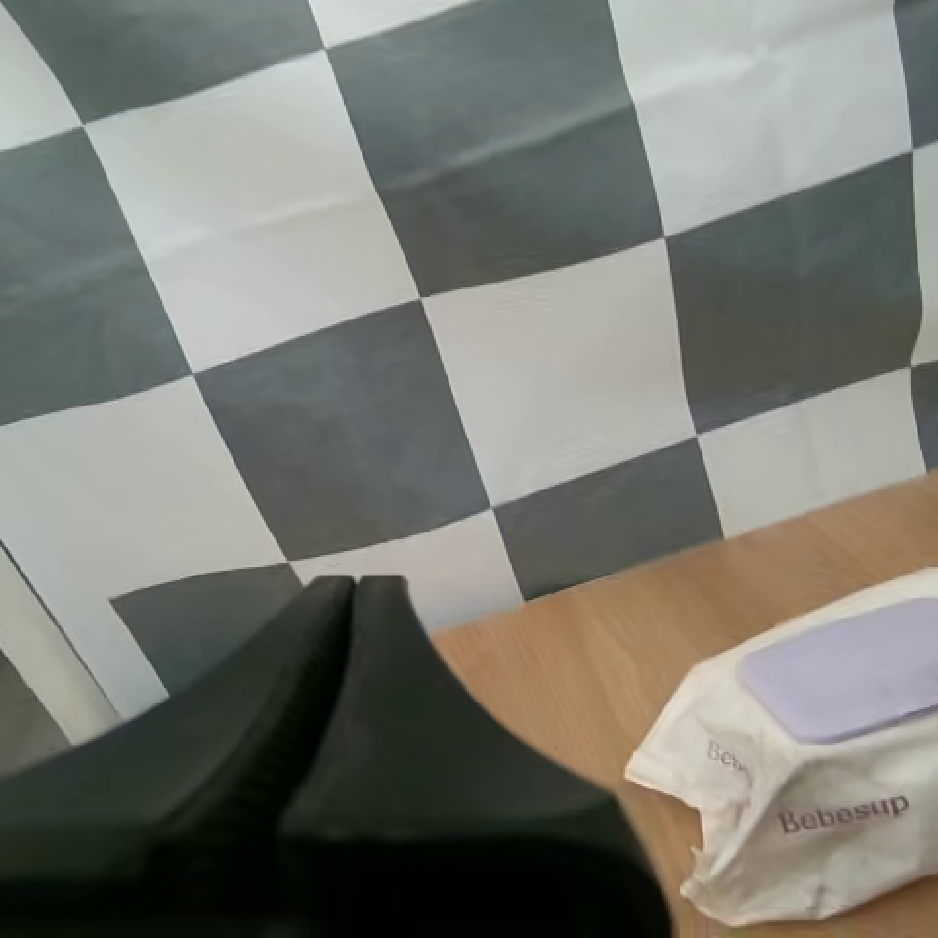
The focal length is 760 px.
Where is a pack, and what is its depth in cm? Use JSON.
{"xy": [851, 751], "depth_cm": 30.3}
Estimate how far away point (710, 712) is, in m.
0.36
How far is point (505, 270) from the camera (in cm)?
47.5
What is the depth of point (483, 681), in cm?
51.0
